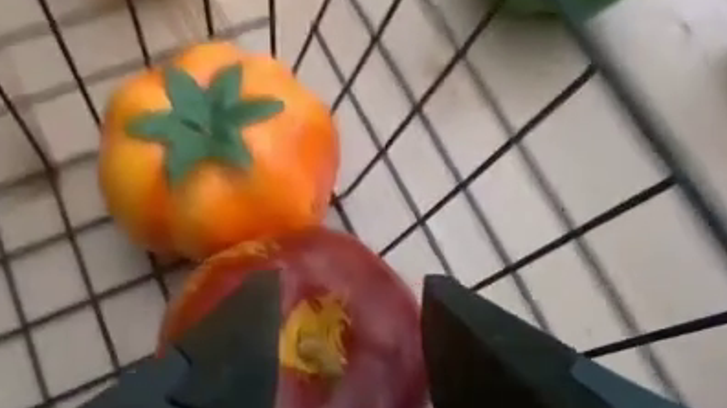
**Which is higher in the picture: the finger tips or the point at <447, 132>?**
The point at <447, 132> is higher in the picture.

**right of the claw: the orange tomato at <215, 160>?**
No.

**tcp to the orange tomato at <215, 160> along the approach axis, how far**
0.072 m in the pointing direction.

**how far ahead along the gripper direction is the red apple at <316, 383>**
0.016 m forward.

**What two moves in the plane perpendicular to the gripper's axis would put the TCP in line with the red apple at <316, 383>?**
Go 0.007 m left and 0.033 m down.

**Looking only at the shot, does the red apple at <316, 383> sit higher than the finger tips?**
No.

